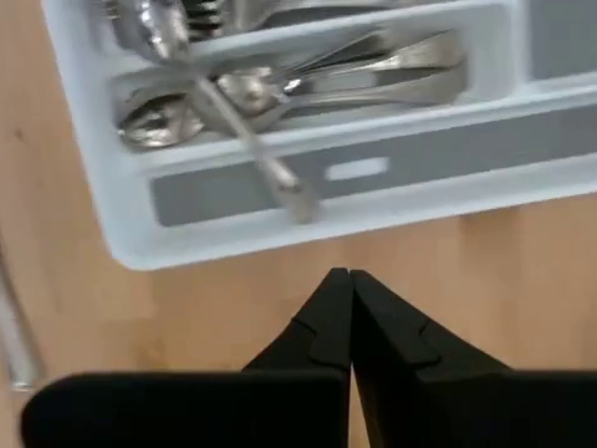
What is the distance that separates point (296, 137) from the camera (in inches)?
10.19

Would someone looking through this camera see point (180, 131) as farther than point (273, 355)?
Yes

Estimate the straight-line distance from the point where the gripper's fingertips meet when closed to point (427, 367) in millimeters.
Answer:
52

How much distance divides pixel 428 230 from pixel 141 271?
21.3 cm

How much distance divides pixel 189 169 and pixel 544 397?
0.270 metres

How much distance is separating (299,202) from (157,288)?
4.78 inches

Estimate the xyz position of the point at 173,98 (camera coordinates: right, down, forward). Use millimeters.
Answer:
(-78, -78, 252)

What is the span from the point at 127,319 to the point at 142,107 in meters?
0.154

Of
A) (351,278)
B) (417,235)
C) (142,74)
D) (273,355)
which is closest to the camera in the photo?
(273,355)

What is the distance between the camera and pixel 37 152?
0.276 meters

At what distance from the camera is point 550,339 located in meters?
0.320

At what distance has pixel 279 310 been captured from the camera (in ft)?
1.000

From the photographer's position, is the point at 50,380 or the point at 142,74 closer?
the point at 142,74

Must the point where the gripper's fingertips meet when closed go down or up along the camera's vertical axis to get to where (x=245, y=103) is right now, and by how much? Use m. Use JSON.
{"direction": "up", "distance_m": 0.095}

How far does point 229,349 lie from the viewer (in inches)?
12.16

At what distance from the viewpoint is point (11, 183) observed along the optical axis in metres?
0.279

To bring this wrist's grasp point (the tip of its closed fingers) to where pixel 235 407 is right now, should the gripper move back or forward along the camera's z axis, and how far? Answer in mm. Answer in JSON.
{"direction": "back", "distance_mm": 75}

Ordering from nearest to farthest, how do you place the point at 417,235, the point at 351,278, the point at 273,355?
1. the point at 273,355
2. the point at 351,278
3. the point at 417,235

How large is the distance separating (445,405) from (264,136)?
23.1 cm

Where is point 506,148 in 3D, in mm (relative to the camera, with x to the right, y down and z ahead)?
(150, -54, 286)

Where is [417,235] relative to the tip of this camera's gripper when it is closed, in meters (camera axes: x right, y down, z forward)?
(0.076, -0.010, 0.190)

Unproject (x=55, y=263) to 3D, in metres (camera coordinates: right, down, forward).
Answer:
(-0.174, 0.028, 0.290)

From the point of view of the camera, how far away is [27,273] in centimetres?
29.1

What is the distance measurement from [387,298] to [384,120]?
195 millimetres

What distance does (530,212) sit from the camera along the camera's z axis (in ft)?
0.982

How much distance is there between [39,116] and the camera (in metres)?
0.272

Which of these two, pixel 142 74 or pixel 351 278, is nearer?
pixel 351 278
